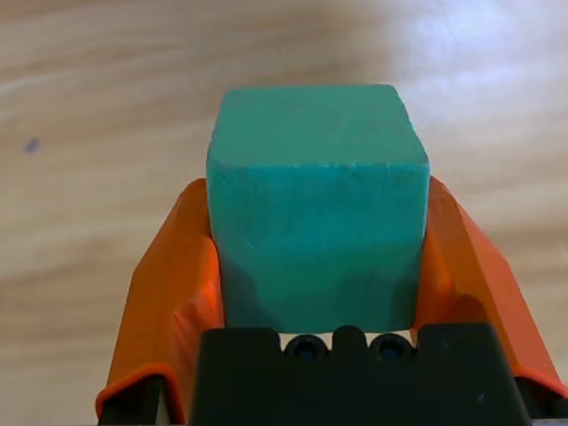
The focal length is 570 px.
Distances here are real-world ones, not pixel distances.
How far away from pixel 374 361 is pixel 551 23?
0.135m

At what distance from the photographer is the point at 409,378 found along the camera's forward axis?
0.243 ft

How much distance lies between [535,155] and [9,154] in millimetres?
182

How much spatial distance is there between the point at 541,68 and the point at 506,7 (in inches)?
0.92

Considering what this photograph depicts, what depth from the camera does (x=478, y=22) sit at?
0.167m

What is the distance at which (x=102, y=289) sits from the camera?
23.3 cm

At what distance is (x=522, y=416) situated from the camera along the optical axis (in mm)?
69

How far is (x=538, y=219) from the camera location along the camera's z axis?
204 millimetres

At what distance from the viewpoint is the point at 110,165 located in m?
0.201

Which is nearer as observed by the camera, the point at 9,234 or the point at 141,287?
the point at 141,287

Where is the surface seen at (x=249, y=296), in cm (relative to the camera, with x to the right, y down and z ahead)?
(-0.7, 1.7, 11.7)

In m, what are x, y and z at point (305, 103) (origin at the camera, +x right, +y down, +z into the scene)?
(0.004, -0.024, 0.121)

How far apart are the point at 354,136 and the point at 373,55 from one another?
2.94 inches

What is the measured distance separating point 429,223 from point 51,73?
134 millimetres

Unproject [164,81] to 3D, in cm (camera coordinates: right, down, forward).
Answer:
(-3.9, -4.3, 18.2)

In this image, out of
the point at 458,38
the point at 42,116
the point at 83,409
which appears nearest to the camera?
the point at 458,38

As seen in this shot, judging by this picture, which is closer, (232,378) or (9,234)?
(232,378)

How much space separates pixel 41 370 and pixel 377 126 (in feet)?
0.709

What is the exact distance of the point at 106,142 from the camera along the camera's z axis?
0.196 metres

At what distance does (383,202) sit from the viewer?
0.344 ft

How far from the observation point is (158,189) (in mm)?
205

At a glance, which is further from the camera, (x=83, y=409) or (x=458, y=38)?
(x=83, y=409)

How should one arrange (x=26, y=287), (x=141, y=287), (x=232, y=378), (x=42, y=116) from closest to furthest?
(x=232, y=378) → (x=141, y=287) → (x=42, y=116) → (x=26, y=287)
